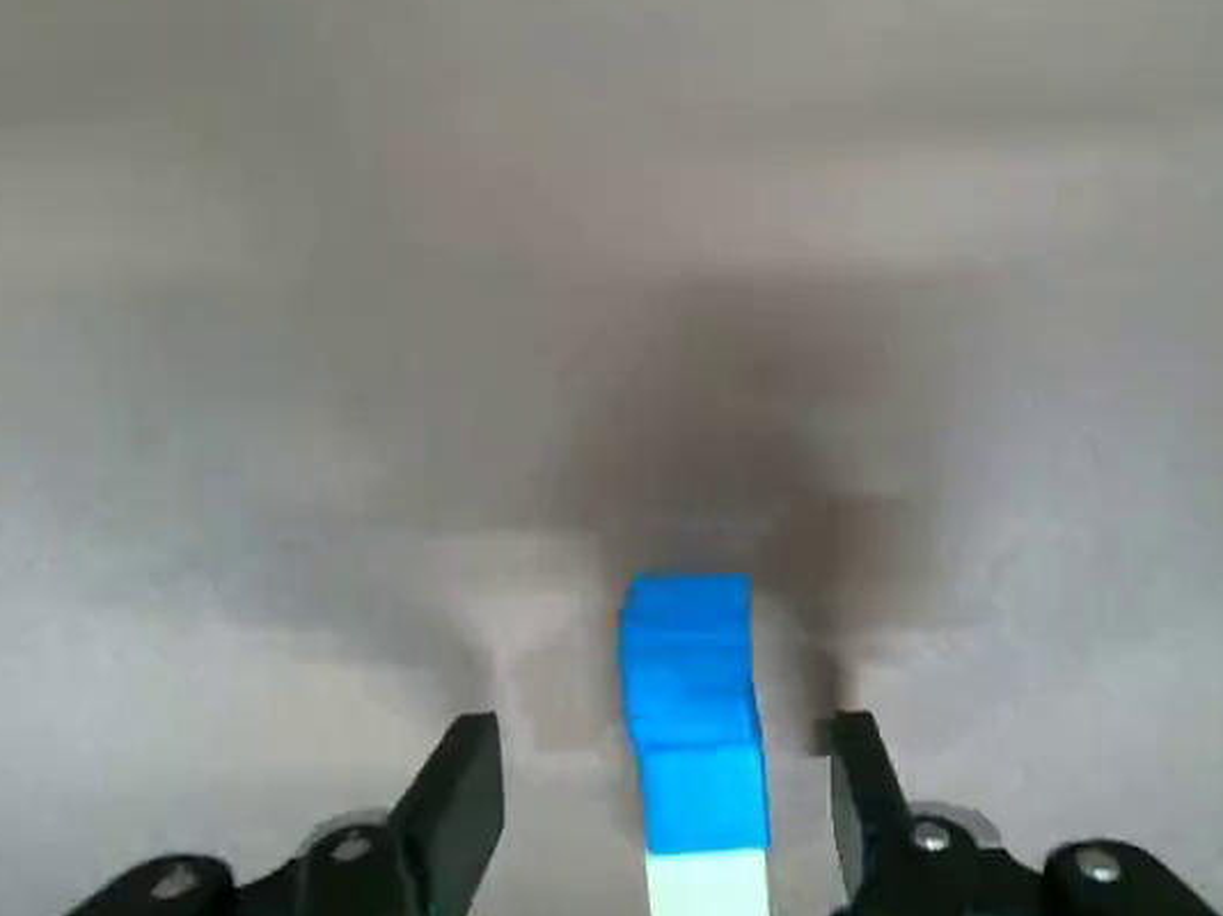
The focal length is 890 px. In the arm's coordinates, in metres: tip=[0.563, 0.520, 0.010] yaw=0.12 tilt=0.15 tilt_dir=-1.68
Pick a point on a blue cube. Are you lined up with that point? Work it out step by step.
Blue cube: pixel (692, 715)
Spot straight below the gripper: (671, 740)
Gap right in the image: about 0.005 m
Gap up in the image: about 0.020 m
Image right, in the arm's axes = (cos(yaw), sin(yaw)) = (cos(0.12), sin(0.12)) = (0.993, 0.120)
Image up, in the arm's axes = (-sin(yaw), cos(yaw)) = (-0.120, 0.993)
Move = gap right * image right + gap up * image up = 0.005 * (0.993, 0.120) + 0.020 * (-0.120, 0.993) = (0.003, 0.020) m
Goal = tip + move = (0.563, 0.520) + (0.003, 0.020) = (0.566, 0.540) m
Distance to move = sqrt(0.003^2 + 0.020^2) = 0.02022 m
Lined up (within 0.02 m)? 0.02022 >= 0.02, so no
